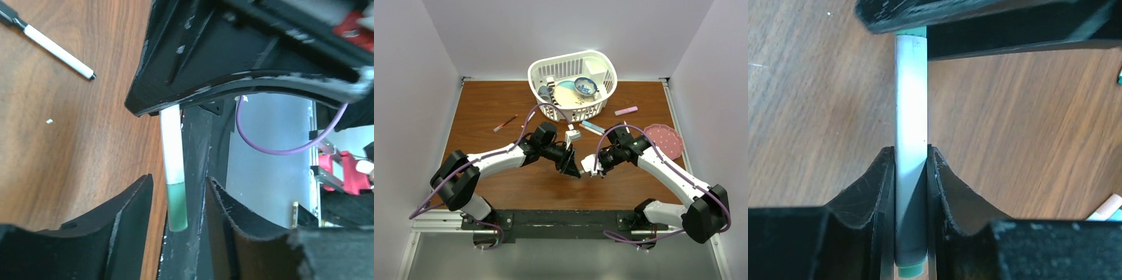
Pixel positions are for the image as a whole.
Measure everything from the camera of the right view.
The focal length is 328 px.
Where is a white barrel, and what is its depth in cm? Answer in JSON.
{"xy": [911, 93], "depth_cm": 12.1}
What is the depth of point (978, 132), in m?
0.29
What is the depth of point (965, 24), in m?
0.13
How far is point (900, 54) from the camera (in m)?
0.12
